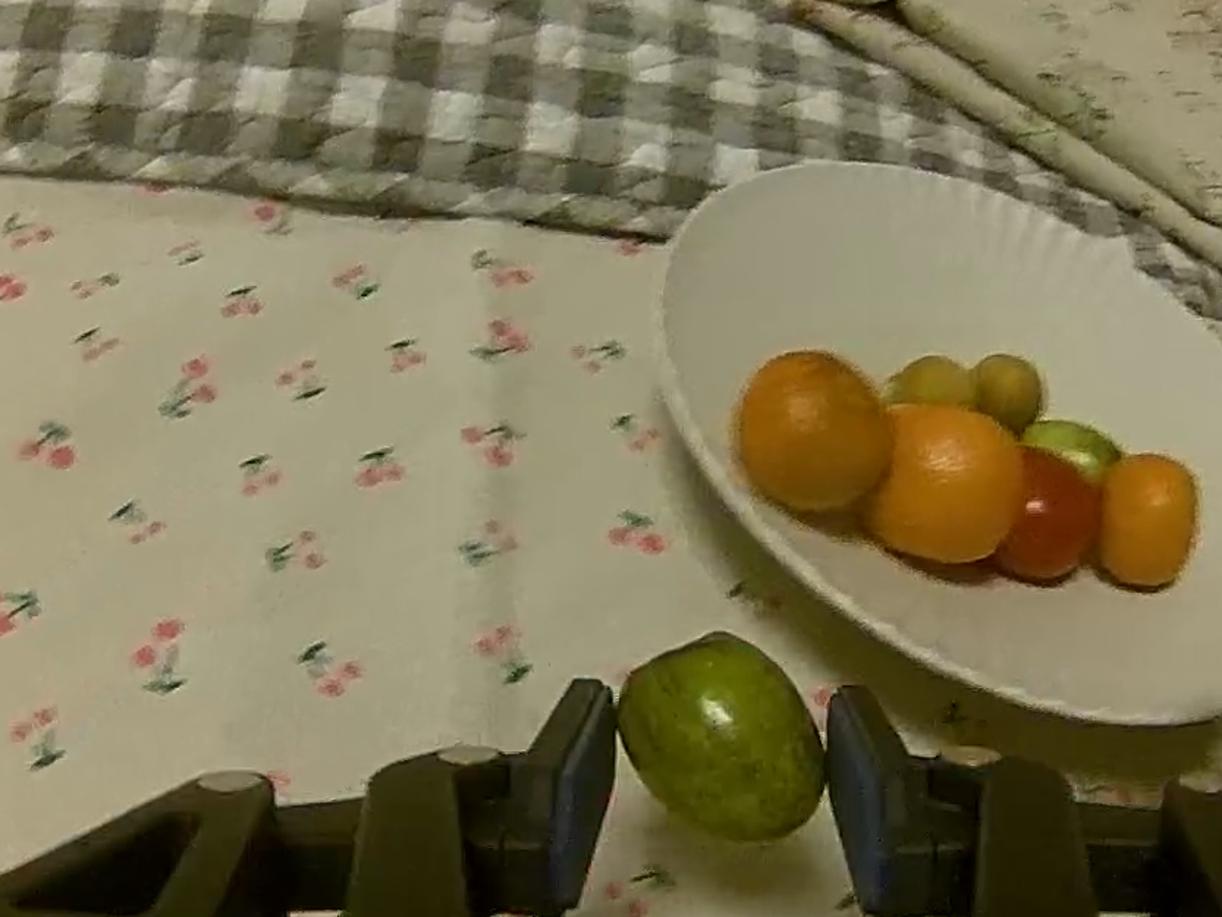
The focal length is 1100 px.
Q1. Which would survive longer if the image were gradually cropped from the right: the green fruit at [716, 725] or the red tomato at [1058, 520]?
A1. the green fruit

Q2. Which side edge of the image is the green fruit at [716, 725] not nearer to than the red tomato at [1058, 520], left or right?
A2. right

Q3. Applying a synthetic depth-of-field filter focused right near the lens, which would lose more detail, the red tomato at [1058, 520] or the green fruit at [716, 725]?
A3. the red tomato

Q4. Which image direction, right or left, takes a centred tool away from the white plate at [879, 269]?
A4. left

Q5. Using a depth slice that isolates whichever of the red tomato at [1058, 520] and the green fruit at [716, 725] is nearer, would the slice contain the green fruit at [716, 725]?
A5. yes

